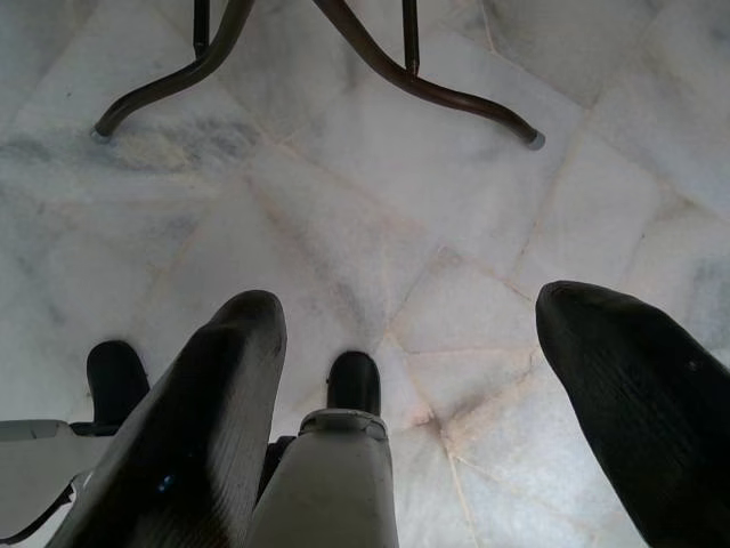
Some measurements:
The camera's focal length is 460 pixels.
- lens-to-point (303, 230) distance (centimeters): 64.7
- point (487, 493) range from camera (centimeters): 61.4
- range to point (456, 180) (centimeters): 66.1
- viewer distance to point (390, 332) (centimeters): 63.4
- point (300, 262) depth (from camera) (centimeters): 64.2
